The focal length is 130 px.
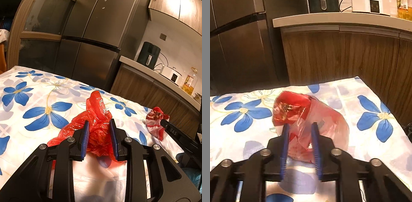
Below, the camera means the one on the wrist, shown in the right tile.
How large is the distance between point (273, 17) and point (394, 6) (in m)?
0.93

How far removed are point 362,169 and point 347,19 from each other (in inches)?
22.62

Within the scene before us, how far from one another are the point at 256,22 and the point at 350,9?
703mm

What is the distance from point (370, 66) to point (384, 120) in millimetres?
470

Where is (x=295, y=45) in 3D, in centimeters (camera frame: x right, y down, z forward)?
(-8.0, -29.6, 65.1)

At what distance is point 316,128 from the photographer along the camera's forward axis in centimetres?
10.8

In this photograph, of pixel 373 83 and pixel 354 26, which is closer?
pixel 354 26

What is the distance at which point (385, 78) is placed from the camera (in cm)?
58.7

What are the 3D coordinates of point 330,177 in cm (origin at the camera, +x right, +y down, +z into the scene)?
(1.2, 4.3, 6.5)

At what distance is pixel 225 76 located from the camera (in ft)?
2.65

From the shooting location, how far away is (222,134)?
165mm

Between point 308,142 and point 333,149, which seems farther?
point 308,142

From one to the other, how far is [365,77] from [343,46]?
0.19m

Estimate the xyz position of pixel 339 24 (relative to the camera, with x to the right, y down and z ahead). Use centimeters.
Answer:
(13.5, -34.3, 51.4)

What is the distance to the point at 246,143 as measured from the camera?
0.510 ft

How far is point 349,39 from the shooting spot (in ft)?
1.78

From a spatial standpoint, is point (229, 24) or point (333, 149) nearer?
point (333, 149)

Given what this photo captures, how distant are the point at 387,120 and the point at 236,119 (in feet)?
0.83

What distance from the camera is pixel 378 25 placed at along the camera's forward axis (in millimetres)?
445

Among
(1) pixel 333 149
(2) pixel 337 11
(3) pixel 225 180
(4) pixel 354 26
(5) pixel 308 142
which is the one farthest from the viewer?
(2) pixel 337 11

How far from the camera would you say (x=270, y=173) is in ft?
0.21

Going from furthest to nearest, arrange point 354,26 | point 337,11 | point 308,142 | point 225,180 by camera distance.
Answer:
point 337,11 > point 354,26 > point 308,142 > point 225,180

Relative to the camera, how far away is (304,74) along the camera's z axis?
2.436ft
